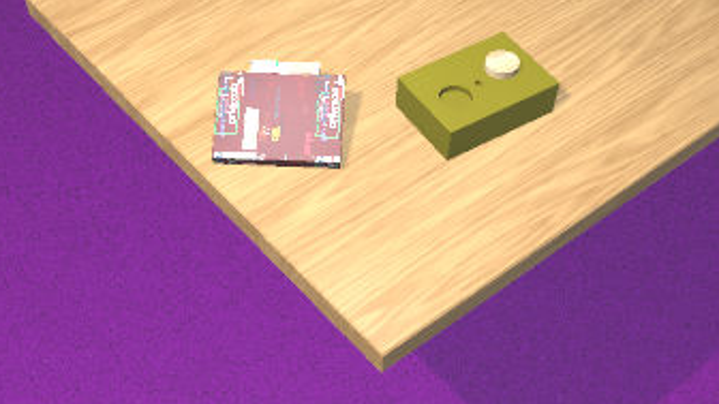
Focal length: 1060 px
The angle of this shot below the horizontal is 49 degrees.
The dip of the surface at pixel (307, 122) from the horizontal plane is 22 degrees.
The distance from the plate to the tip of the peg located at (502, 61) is 0.8 cm.
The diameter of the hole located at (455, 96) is 3.3 cm.
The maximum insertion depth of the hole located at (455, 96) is 0.7 cm.
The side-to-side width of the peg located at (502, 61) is 3.3 cm.
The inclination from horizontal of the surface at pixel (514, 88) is 4 degrees.
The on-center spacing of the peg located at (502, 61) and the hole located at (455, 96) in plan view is 6.3 cm.
